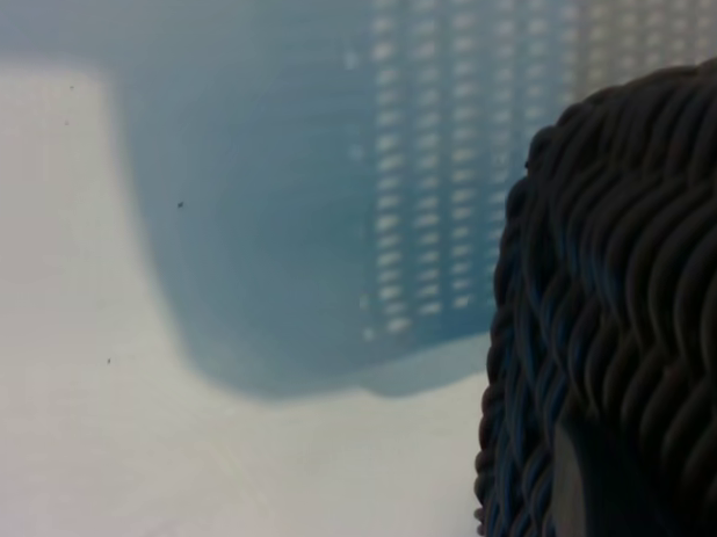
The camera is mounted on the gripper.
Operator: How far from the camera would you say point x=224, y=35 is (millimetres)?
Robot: 157 mm
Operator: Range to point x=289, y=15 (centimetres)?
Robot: 16.1 cm
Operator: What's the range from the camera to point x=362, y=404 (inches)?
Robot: 9.1 in
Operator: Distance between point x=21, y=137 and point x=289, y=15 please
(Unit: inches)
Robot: 2.9 in
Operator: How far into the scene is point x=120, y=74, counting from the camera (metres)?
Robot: 0.151 m
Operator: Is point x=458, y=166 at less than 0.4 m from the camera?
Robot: yes
